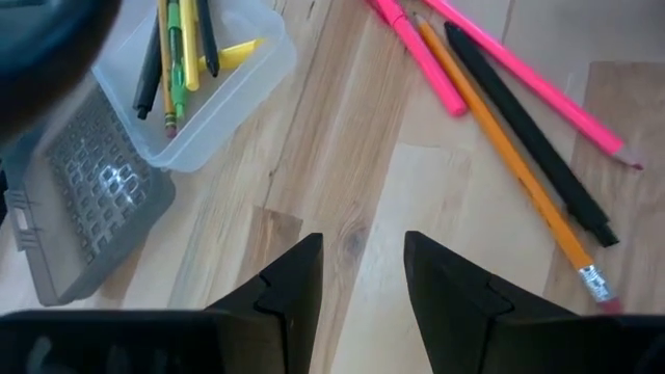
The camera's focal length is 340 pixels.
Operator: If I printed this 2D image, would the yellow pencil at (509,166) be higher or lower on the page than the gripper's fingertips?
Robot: higher
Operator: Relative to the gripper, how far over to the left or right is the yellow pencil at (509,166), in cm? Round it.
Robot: right by 8 centimeters
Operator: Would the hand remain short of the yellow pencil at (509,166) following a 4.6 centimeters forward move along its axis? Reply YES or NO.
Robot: YES
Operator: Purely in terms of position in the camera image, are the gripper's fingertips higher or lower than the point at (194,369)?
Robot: higher
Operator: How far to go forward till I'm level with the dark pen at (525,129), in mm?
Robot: ~70 millimeters
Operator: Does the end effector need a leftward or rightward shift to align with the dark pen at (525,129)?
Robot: right
